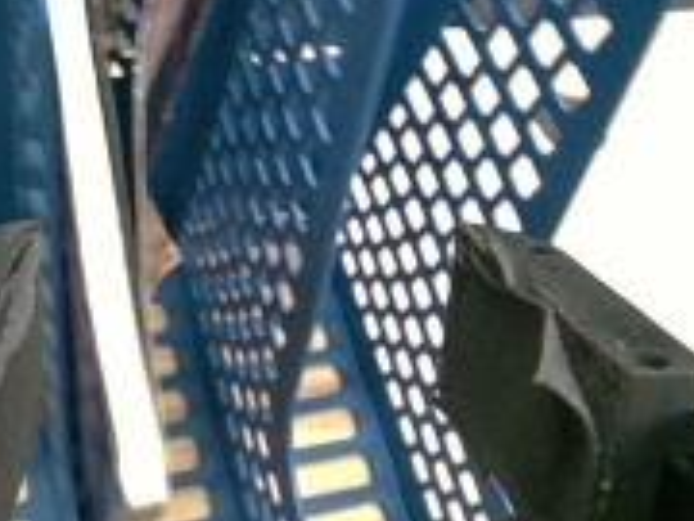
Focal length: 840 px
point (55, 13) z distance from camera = 16.6 cm
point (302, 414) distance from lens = 42.8 cm
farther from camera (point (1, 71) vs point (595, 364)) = point (1, 71)
